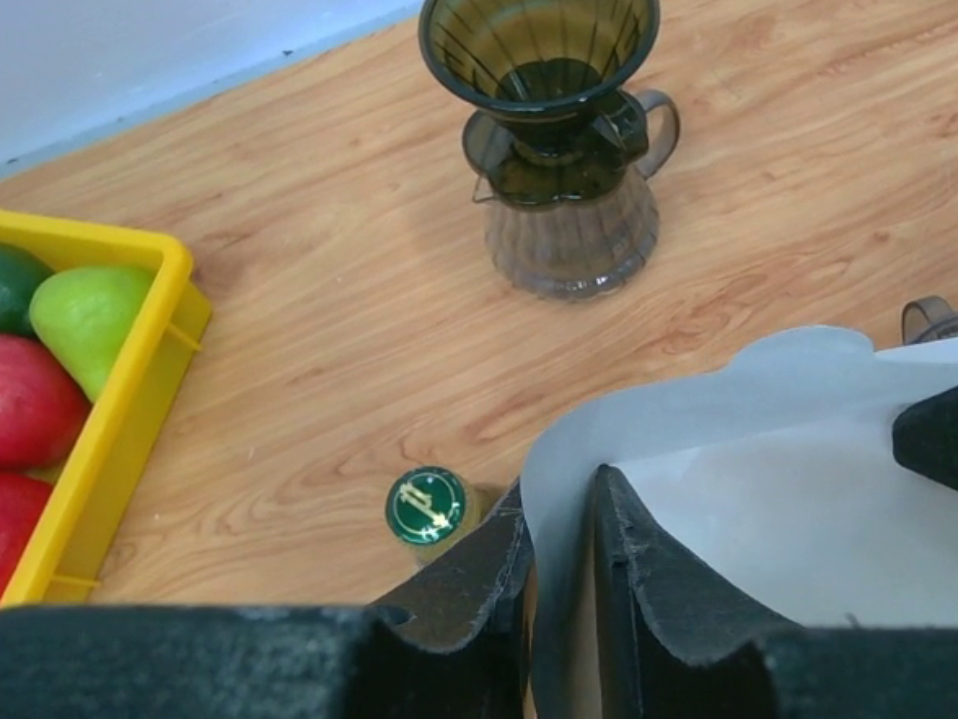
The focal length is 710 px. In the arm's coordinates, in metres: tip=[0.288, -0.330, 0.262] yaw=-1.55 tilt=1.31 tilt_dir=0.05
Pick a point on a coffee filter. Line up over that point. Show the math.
Coffee filter: at (804, 504)
Where the gripper would land: (569, 478)
Error right in the picture: about 0.050 m
Error up in the picture: about -0.003 m
Picture right, in the arm's axes = (cos(yaw), sin(yaw)) = (cos(-1.55), sin(-1.55)) = (0.021, -1.000)
Picture up, in the arm's axes = (-sin(yaw), cos(yaw)) = (1.000, 0.021)
Move = error right * picture right + error up * picture up = 0.050 * (0.021, -1.000) + (-0.003) * (1.000, 0.021) = (-0.002, -0.050) m
Target = tip + move = (0.288, -0.330) + (-0.002, -0.050) = (0.286, -0.380) m
Distance to move = sqrt((-0.002)^2 + (-0.050)^2) = 0.050 m
Lined up before the move (within 0.02 m)? 0.050 >= 0.02, so no
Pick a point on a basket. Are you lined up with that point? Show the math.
Basket: at (144, 380)
Where the gripper would land: (569, 478)
Error right in the picture: about -0.267 m
Error up in the picture: about 0.127 m
Picture right, in the arm's axes = (cos(yaw), sin(yaw)) = (cos(-1.55), sin(-1.55)) = (0.021, -1.000)
Picture up, in the arm's axes = (-sin(yaw), cos(yaw)) = (1.000, 0.021)
Move = error right * picture right + error up * picture up = -0.267 * (0.021, -1.000) + 0.127 * (1.000, 0.021) = (0.121, 0.270) m
Target = tip + move = (0.288, -0.330) + (0.121, 0.270) = (0.409, -0.060) m
Distance to move = sqrt(0.121^2 + 0.270^2) = 0.296 m
Lined up (within 0.02 m)? 0.296 >= 0.02, so no
